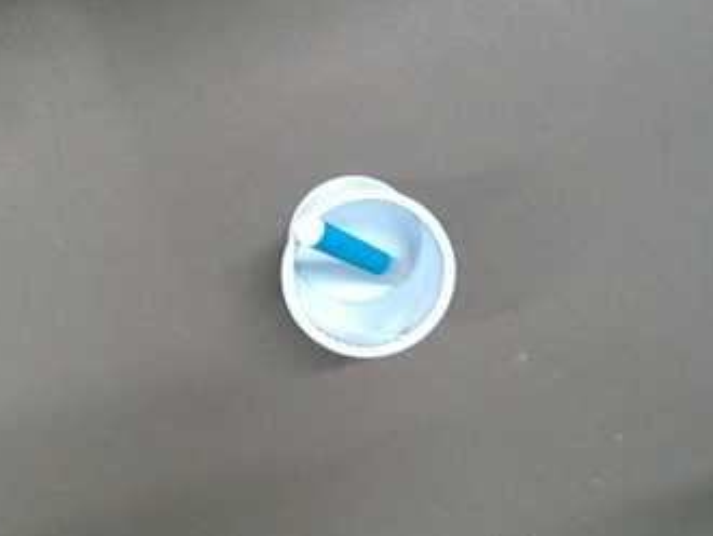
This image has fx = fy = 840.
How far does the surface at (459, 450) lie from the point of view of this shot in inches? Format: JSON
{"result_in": 22.3}
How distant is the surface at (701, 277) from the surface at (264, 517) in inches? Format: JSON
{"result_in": 12.9}
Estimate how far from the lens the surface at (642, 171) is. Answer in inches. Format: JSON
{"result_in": 21.3}
